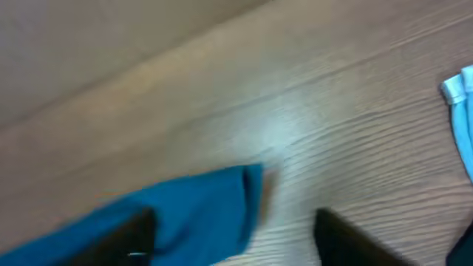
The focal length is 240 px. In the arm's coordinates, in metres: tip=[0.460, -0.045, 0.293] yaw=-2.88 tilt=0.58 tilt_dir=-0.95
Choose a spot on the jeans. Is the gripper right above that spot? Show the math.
Jeans: at (461, 103)
Going straight down, the gripper lands at: (277, 173)
Gap right in the image ≈ 0.253 m
Gap up in the image ≈ 0.100 m
Image right, in the arm's axes = (cos(yaw), sin(yaw)) = (cos(-2.88), sin(-2.88)) = (-0.966, -0.259)
Image up, in the arm's axes = (-sin(yaw), cos(yaw)) = (0.259, -0.966)
Move = gap right × image right + gap up × image up = 0.253 × (-0.966, -0.259) + 0.100 × (0.259, -0.966) = (-0.218, -0.162) m
Target = tip + move = (0.460, -0.045) + (-0.218, -0.162) = (0.242, -0.207) m
Distance to move = √((-0.218)² + (-0.162)²) = 0.272 m
Lined up (within 0.02 m)? 0.272 ≥ 0.02, so no
